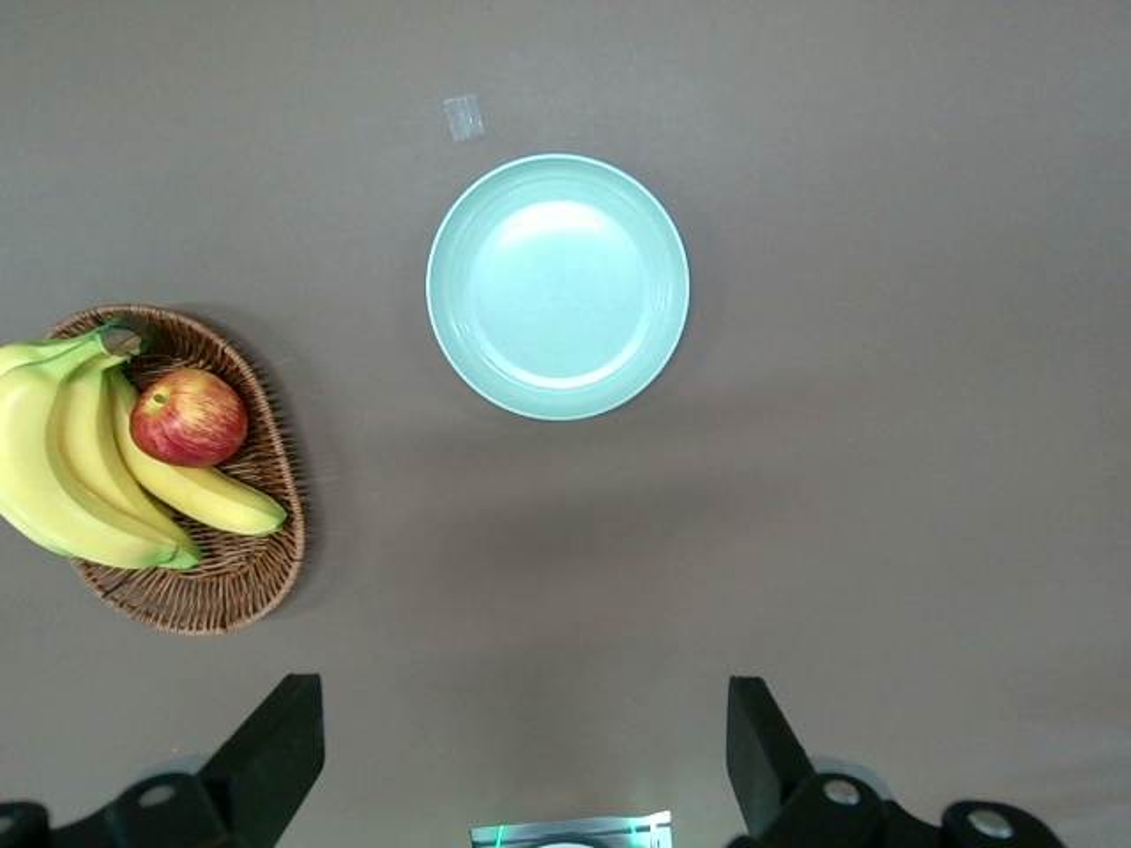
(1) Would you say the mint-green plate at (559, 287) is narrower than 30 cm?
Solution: Yes
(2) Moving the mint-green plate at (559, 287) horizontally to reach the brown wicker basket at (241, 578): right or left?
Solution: left
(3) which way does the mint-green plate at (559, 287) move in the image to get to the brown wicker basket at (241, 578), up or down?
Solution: down
